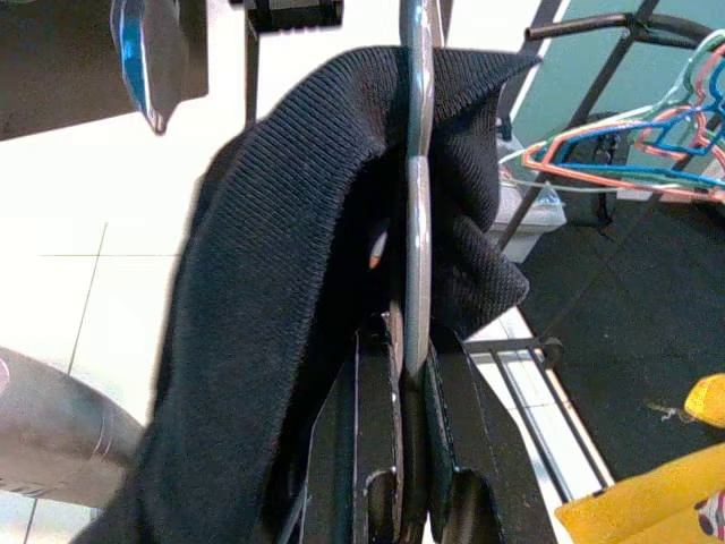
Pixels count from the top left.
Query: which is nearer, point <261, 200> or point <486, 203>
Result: Point <261, 200>.
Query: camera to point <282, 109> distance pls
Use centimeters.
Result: 8.1 cm.
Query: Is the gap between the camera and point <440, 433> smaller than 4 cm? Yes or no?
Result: No.
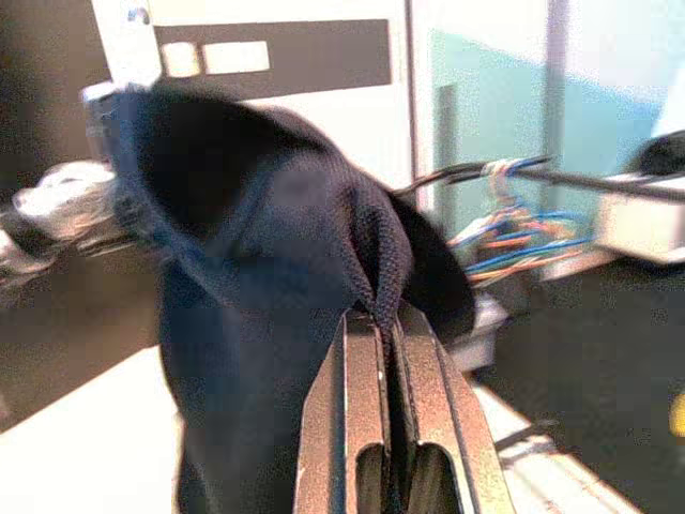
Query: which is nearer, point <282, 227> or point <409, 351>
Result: Point <409, 351>.
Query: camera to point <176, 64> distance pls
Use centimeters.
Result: 105.9 cm.
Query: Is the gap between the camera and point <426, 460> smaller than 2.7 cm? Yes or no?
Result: No.
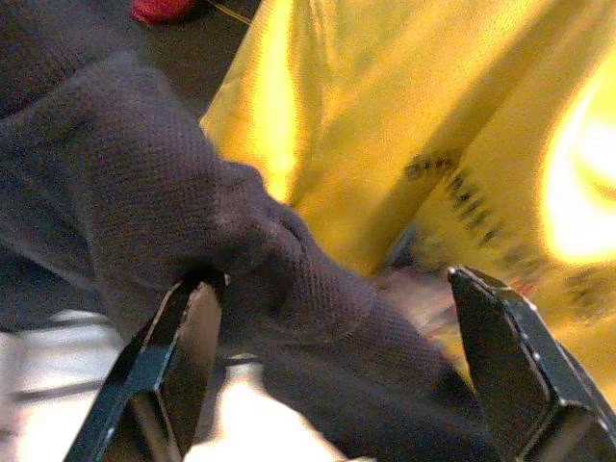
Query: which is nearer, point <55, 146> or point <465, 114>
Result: Point <55, 146>.
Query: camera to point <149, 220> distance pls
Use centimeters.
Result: 8.5 cm.
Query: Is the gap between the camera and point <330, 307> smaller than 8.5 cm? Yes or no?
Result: No.
